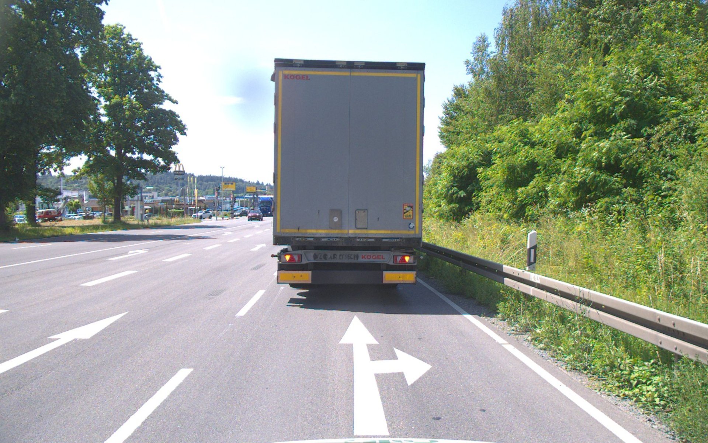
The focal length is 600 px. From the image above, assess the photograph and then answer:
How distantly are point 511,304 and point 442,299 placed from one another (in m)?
1.78

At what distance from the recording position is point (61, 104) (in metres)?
33.7

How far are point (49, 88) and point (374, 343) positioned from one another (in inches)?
1199

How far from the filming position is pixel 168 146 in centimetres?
5589

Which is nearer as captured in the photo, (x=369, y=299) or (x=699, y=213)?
(x=369, y=299)

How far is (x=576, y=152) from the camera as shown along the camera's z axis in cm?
1783

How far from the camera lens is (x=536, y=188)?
70.2 ft

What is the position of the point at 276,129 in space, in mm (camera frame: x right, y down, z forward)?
(-1403, -1420, 9984)

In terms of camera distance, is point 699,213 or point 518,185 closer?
point 699,213

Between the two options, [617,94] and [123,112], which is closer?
[617,94]

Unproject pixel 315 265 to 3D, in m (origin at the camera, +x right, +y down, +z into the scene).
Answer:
(-0.83, 0.84, 11.05)

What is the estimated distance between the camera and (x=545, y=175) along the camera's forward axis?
2146 cm

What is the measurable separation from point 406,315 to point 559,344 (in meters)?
2.94

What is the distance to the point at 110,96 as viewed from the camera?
52.2 m

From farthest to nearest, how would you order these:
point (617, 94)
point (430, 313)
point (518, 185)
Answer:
point (518, 185), point (617, 94), point (430, 313)

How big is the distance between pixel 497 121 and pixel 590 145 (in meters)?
21.7

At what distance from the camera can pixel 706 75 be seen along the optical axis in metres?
16.6

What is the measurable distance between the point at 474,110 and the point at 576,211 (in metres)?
22.6

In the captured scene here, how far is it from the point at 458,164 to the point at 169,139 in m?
33.1

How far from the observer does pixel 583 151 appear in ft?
53.7

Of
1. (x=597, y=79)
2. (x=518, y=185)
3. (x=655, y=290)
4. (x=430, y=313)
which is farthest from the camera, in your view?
(x=518, y=185)

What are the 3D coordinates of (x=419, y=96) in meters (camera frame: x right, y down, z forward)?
(1.02, -1.96, 10.12)

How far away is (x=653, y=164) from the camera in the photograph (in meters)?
15.0
